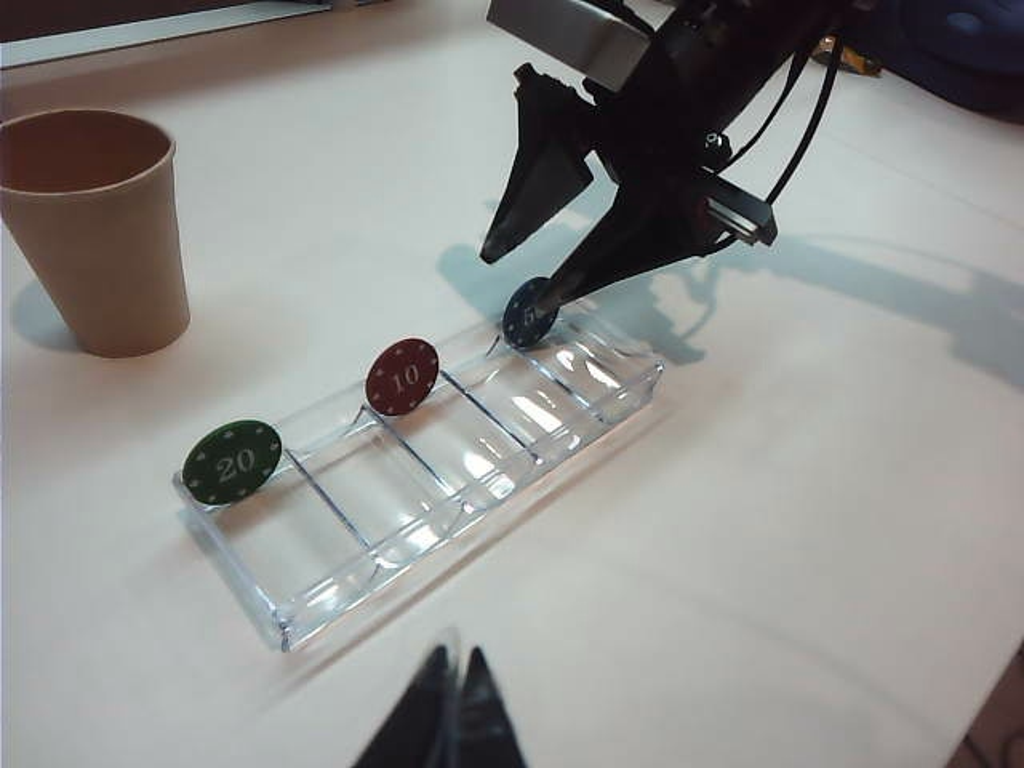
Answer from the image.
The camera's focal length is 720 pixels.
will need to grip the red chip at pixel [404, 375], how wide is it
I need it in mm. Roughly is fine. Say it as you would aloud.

thirty-seven millimetres

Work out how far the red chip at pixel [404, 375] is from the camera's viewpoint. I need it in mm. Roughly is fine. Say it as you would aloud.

three hundred sixteen millimetres

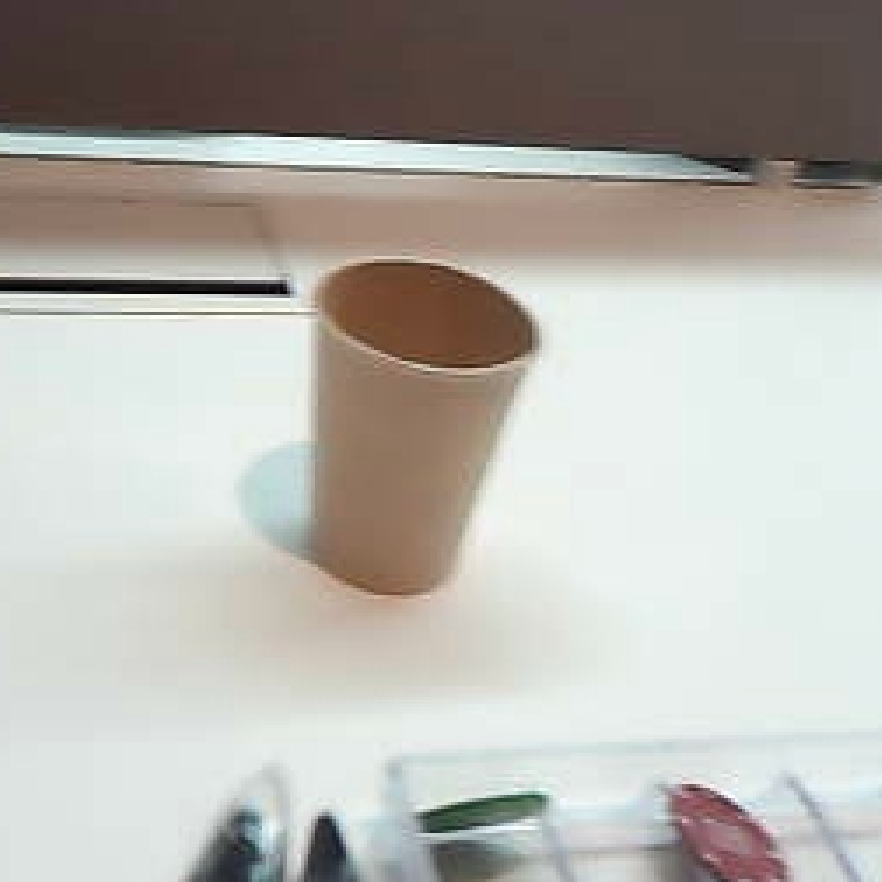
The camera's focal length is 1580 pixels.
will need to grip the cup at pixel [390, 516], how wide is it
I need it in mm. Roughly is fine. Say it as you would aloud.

fifty-six millimetres

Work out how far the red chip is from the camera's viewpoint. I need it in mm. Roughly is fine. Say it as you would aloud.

four hundred thirty-four millimetres

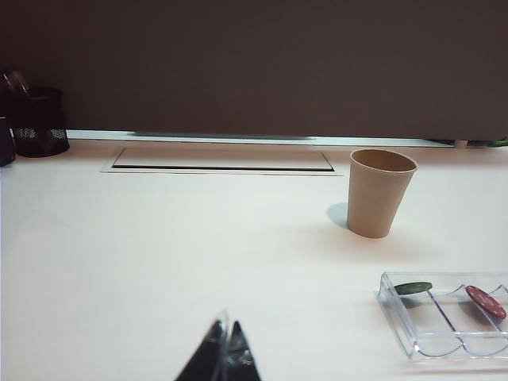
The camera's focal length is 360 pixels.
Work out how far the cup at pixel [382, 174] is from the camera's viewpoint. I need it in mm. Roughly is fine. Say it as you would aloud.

three hundred eighty-three millimetres

